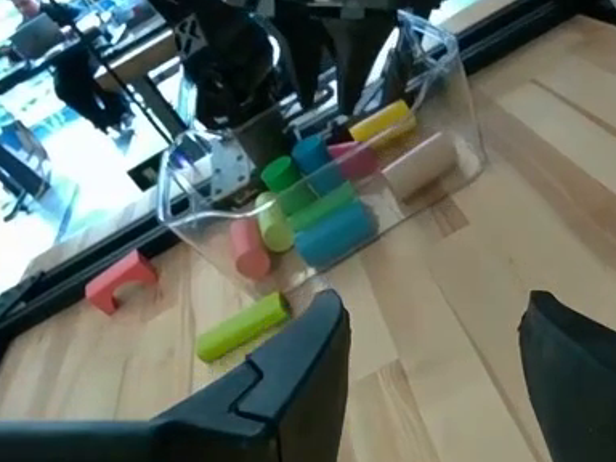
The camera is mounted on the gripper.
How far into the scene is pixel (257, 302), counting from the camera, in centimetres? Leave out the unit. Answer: 44.1
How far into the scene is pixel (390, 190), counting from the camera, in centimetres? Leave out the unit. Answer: 40.7
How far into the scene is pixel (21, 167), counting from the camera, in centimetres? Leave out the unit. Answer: 395.8
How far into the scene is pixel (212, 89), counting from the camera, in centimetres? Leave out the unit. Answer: 51.6
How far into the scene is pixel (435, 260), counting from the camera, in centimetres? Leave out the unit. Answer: 36.9
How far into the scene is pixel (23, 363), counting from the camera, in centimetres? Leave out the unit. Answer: 58.0
